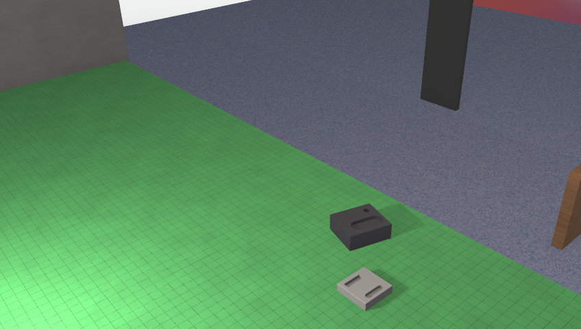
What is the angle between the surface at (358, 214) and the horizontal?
approximately 0 degrees
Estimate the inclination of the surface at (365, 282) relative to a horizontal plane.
approximately 1 degree
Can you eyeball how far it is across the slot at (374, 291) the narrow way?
approximately 11 mm
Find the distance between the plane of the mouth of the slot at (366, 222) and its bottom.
approximately 8 mm
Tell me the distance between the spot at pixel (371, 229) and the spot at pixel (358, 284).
approximately 142 mm
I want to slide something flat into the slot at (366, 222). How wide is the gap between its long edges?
approximately 30 mm
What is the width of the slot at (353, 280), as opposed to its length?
approximately 11 mm
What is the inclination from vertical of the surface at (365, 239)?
approximately 0 degrees
